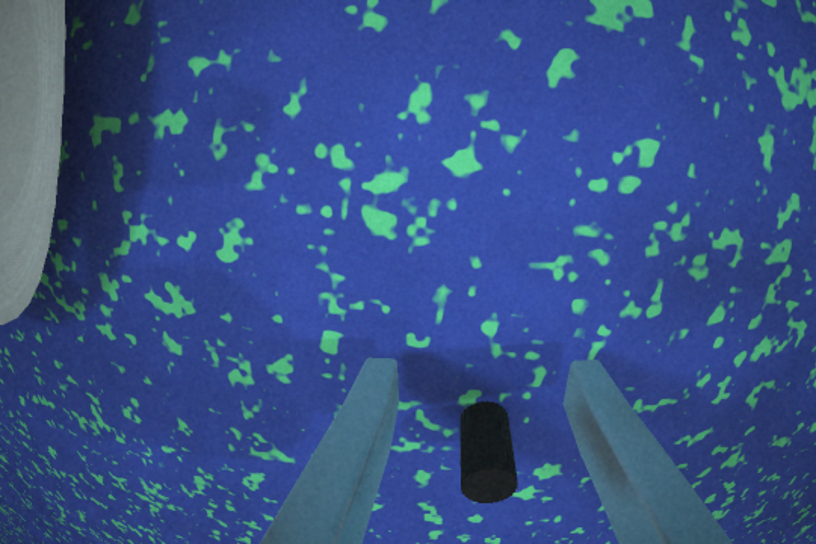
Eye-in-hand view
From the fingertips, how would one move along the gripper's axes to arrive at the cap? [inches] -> 0.1 inches right, then 0.7 inches down, then 0.4 inches back
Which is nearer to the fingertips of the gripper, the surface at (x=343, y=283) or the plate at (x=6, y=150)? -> the surface at (x=343, y=283)
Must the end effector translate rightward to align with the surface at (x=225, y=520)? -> no
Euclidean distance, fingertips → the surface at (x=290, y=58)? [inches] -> about 4.1 inches
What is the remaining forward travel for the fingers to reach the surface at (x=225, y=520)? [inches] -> about 0.6 inches
